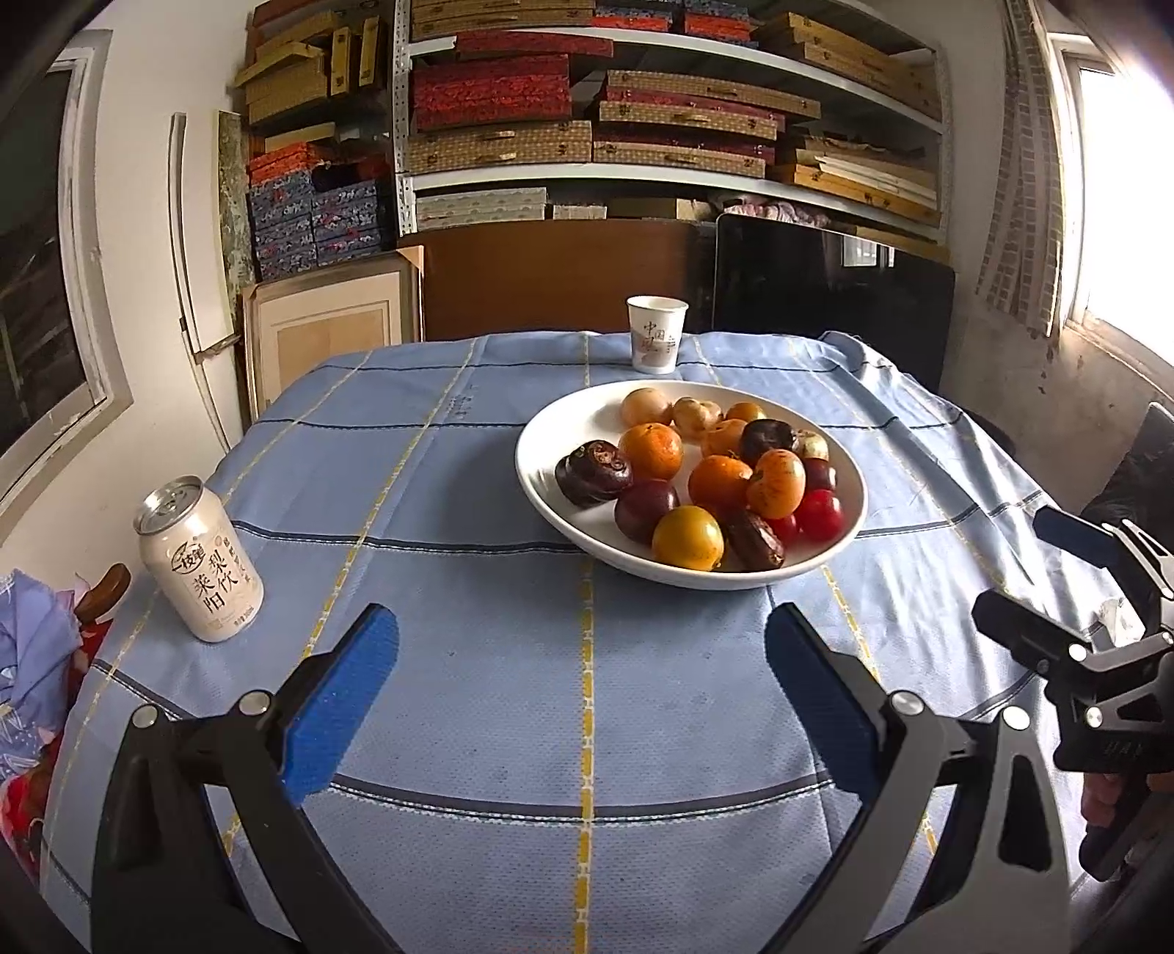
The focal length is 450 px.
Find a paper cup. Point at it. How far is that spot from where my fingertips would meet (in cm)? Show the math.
Where the fingertips would meet: pixel (579, 601), depth ≈ 13.1 cm
Paper cup: pixel (658, 319), depth ≈ 48.8 cm
Forward = object depth - fingertip depth = 48.8 - 13.1 = 35.7 cm
Right of the fingertips ≈ 8.9 cm
Down from the fingertips ≈ -22.3 cm
Distance = √(forward² + right² + down²) = √(35.7² + 8.9² + (-22.3)²) = 43.0 cm
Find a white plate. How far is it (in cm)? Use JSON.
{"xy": [585, 415], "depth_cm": 39.1}
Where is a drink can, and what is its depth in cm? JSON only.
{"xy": [213, 584], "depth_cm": 18.9}
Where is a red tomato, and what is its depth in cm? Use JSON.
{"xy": [821, 514], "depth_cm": 25.4}
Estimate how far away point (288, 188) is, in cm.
103.4
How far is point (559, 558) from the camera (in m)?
0.279
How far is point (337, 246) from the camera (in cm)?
117.8
